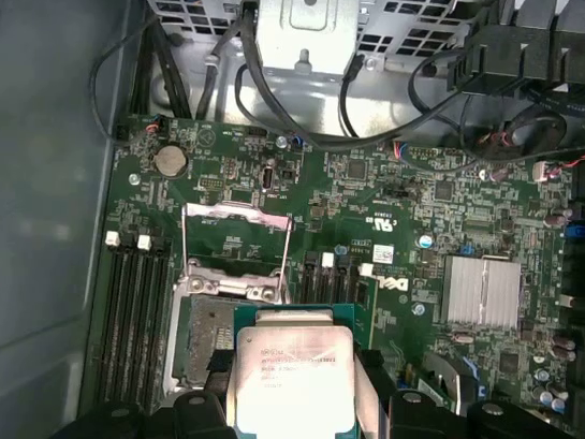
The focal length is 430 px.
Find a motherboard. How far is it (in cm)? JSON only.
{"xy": [444, 262], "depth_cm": 27.6}
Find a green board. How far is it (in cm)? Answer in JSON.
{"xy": [356, 204], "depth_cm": 28.0}
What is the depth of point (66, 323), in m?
0.248
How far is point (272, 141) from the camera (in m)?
0.285
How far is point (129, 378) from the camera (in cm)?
27.2
